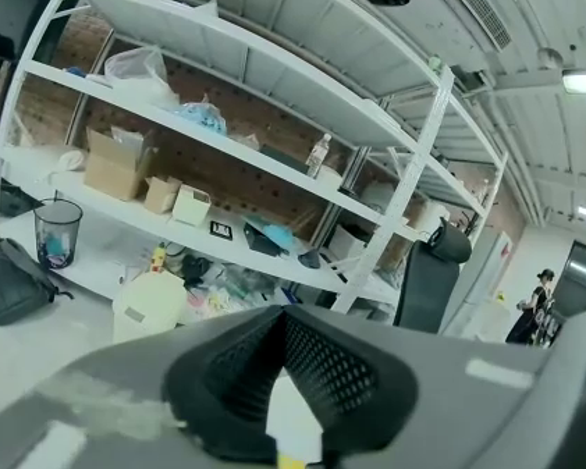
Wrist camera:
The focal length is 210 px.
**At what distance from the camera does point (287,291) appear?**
1.470 m

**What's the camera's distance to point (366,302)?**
1.359 m

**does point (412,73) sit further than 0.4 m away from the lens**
yes

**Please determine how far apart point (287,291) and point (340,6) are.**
1.647 m

